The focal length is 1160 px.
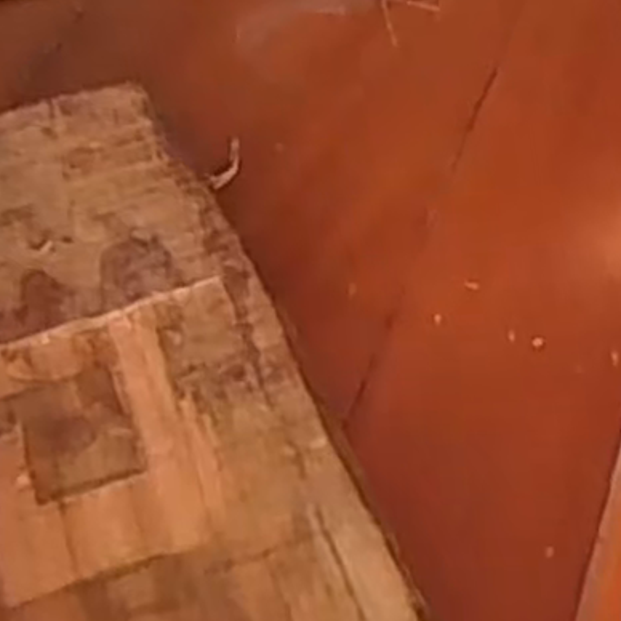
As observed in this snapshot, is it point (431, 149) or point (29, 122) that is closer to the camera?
point (29, 122)

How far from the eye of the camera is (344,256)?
32.3 cm

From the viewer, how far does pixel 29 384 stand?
0.841 feet

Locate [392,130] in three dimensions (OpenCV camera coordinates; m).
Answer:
(0.025, -0.054, 0.350)

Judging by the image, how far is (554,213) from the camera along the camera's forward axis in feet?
1.080

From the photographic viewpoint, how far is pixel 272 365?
0.836 feet

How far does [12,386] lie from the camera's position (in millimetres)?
258

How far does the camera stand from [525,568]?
0.880ft

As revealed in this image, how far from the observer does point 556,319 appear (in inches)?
12.12

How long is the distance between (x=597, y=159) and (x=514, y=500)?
0.117 metres

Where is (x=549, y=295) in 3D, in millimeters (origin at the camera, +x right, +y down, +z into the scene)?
(65, -4, 312)

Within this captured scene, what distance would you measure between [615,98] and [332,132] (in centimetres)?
8.8

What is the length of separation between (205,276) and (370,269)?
0.064 m

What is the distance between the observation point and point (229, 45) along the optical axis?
14.73 inches

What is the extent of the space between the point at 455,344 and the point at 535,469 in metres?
0.040

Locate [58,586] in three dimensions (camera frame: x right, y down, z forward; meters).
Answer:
(-0.049, 0.054, 0.228)

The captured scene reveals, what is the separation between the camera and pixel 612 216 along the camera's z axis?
0.328 metres

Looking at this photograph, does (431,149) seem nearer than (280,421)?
No

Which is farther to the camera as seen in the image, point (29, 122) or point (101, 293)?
point (29, 122)

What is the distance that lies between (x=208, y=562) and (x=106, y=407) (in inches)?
1.69

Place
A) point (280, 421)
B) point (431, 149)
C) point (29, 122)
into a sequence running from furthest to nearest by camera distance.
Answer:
point (431, 149)
point (29, 122)
point (280, 421)

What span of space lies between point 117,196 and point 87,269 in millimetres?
23

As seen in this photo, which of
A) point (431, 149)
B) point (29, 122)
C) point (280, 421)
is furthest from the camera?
point (431, 149)
